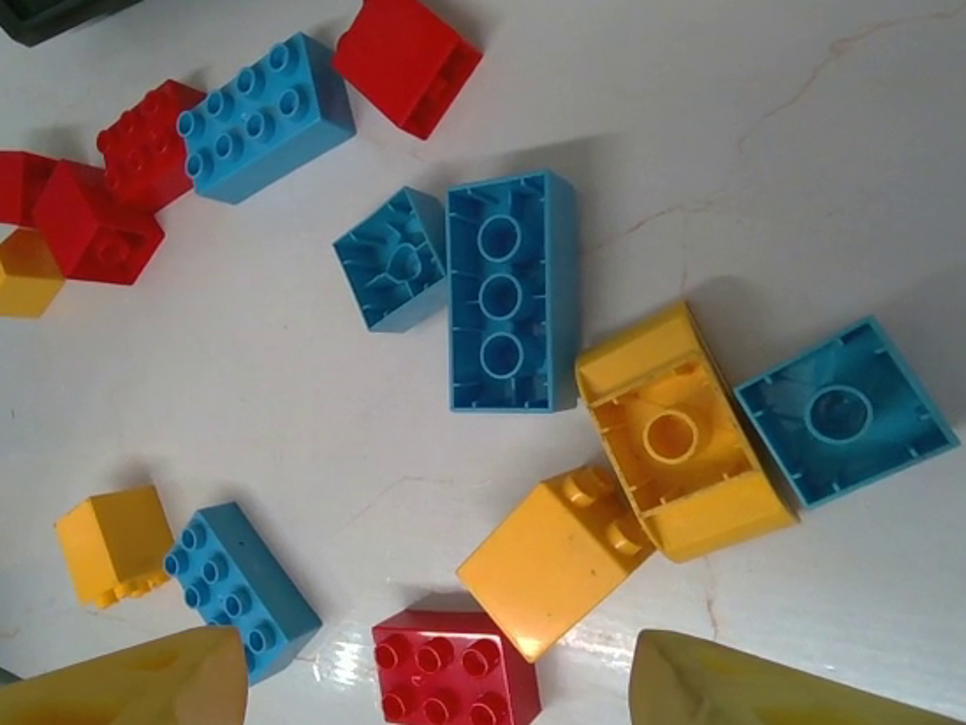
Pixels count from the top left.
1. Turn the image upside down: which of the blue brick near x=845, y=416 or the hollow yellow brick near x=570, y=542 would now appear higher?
The hollow yellow brick
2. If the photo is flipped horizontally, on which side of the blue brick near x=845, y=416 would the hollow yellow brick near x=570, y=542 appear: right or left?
Right
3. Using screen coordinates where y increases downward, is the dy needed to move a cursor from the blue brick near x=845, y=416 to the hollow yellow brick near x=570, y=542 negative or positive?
Positive
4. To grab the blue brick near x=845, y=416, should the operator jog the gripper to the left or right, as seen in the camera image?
Right
